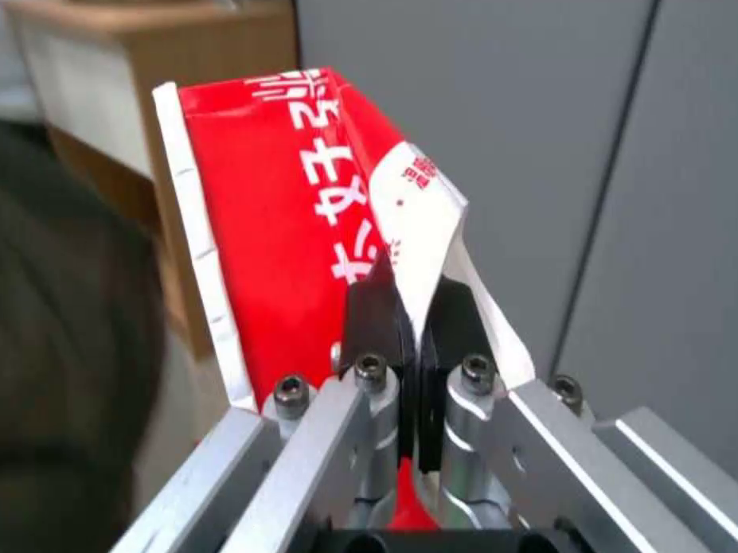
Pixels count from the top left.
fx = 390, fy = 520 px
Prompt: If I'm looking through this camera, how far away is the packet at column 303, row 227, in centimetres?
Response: Approx. 15.4 cm

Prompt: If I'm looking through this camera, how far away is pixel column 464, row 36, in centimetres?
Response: Approx. 50.3 cm

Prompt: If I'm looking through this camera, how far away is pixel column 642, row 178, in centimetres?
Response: Approx. 42.0 cm

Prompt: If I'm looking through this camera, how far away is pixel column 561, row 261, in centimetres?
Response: Approx. 51.6 cm

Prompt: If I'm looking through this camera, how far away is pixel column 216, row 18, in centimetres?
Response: Approx. 58.2 cm

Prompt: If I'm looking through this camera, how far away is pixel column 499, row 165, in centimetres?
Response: Approx. 53.1 cm

